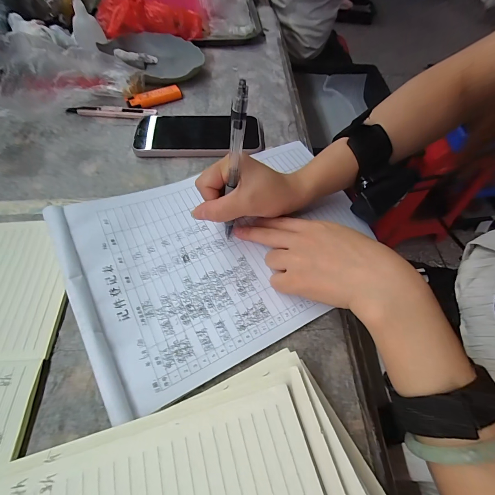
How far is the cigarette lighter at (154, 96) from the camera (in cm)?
41.4
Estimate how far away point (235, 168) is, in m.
0.240
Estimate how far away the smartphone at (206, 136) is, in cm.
37.3
